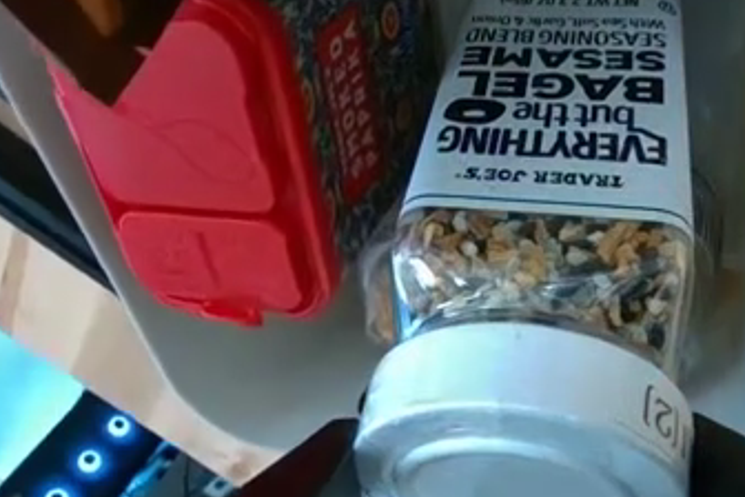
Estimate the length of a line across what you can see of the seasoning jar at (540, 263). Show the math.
True span ≈ 4.2 cm
Edge pixels: (391, 260), (692, 267)
Apparent span = sqrt((692 - 391)^2 + (267 - 260)^2) = 301 px
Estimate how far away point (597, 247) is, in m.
0.10
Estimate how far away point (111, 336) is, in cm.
32.4
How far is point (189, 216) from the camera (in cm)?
13.5
